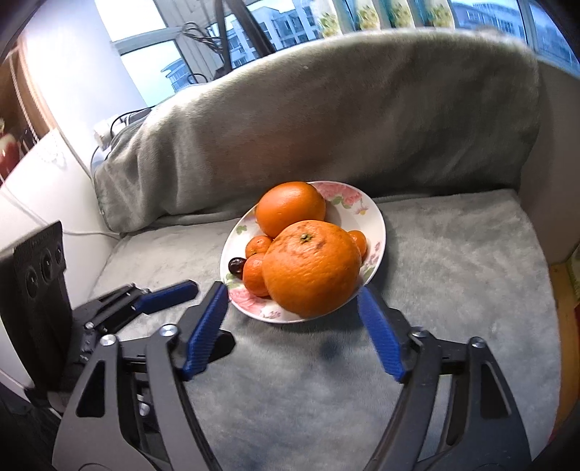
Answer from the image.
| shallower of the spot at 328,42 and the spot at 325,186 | the spot at 328,42 |
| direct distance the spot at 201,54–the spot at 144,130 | 840 millimeters |
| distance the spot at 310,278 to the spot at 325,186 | 155 millimeters |
